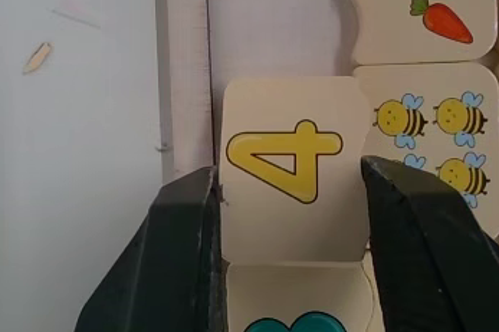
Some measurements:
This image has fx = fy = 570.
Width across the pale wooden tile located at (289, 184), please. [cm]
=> Somewhere near 2.5 centimetres.
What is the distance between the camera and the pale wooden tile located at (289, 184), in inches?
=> Somewhere near 3.9 inches.
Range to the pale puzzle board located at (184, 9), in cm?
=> Roughly 11.7 centimetres.
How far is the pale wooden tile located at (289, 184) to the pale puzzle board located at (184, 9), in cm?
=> Estimated: 4.3 centimetres.
